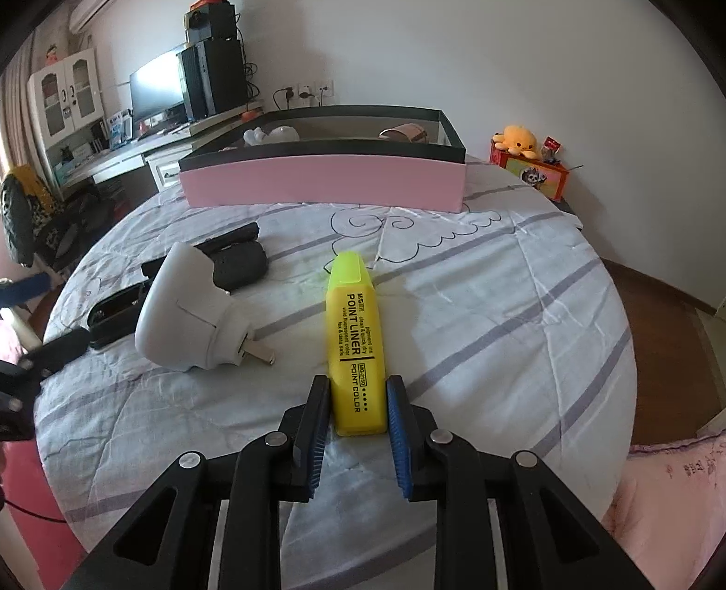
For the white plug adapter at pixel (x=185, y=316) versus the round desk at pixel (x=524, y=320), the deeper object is the round desk.
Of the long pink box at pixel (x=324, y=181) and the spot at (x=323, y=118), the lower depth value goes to the long pink box at pixel (x=324, y=181).
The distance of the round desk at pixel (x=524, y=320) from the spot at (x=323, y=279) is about 5 in.
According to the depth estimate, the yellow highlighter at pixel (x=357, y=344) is 5 in from the camera.
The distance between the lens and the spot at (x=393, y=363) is 5 in.
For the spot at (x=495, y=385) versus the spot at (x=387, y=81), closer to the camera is the spot at (x=495, y=385).
